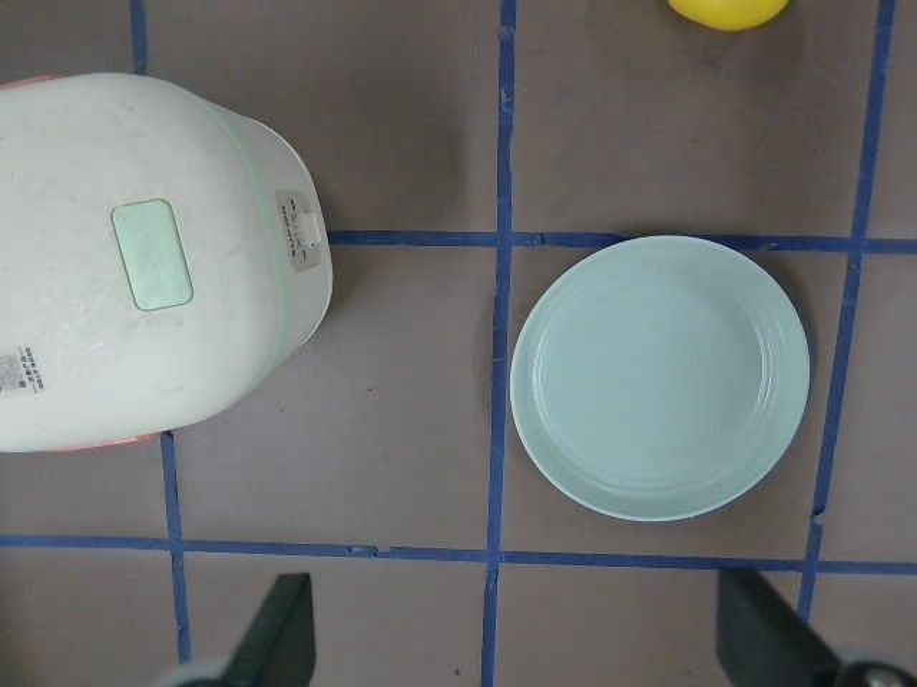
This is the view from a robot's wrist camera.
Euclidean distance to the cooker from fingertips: 8 inches
